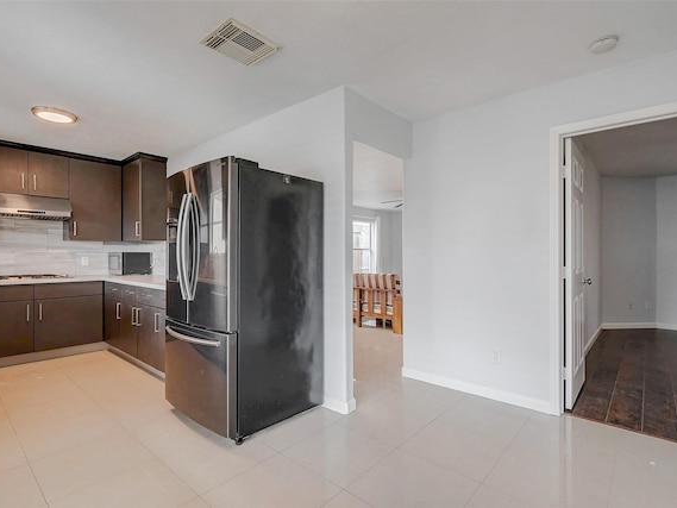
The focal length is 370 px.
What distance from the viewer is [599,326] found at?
5.50 metres

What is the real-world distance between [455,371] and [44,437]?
9.95 feet

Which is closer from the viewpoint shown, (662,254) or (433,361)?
(433,361)

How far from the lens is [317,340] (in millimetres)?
2841

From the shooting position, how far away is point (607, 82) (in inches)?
96.4

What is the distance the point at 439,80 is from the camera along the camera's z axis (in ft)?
8.64

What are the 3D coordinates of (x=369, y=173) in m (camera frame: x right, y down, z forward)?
(0.47, -1.20, 5.45)

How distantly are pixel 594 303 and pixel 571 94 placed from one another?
3.48 meters

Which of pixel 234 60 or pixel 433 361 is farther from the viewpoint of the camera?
pixel 433 361

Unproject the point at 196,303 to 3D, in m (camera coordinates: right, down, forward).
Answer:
(-0.96, 0.34, 2.53)

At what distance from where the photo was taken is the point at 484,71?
251cm

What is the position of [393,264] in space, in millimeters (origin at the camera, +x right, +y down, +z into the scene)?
(1577, 307, 10471)

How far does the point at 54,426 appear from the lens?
2585 mm

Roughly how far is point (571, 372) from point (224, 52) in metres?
3.35

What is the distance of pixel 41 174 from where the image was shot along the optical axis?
169 inches

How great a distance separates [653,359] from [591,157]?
2497 millimetres

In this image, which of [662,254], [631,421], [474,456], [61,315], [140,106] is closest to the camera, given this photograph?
[474,456]

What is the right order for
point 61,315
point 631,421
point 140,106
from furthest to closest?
point 61,315, point 140,106, point 631,421

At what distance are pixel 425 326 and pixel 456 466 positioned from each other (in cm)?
149

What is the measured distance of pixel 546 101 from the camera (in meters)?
2.71

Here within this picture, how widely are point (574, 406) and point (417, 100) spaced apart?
2.72 metres

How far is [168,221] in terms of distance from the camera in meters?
2.81

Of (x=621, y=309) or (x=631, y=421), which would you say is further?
(x=621, y=309)
